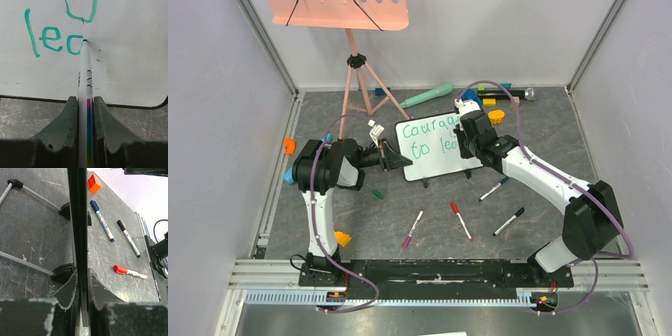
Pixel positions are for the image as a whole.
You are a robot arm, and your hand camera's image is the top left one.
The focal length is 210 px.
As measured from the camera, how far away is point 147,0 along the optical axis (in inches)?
5.83

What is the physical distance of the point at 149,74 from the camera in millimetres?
207

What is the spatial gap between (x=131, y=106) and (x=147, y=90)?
3.6 cm

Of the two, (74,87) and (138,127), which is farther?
(138,127)

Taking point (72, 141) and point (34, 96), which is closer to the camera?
point (72, 141)

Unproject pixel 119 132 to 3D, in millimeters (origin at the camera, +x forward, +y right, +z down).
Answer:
(86, 14, 19)

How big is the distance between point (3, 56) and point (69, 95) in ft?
0.278

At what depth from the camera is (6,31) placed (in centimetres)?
18.5

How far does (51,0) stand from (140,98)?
142 millimetres

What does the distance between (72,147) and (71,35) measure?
119 mm

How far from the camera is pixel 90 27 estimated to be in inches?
6.79

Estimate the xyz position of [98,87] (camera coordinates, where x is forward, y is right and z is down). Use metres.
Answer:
(0.232, 0.016, 0.004)

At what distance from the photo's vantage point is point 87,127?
0.113 metres

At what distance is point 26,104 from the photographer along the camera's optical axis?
29.2 centimetres

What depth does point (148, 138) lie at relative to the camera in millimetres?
294

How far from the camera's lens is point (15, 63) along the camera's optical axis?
0.217m

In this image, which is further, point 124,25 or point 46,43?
point 46,43
